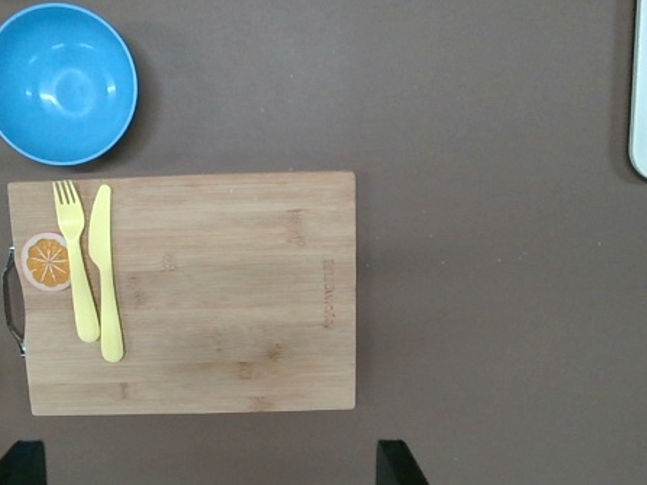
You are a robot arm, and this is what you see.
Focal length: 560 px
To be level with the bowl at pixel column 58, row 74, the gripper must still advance 0.361m.
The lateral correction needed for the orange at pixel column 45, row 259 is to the left.
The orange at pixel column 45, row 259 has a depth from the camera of 0.538m.
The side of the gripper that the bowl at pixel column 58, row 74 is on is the left.
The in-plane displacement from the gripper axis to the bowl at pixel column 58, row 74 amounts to 0.162m to the left and 0.182m up.
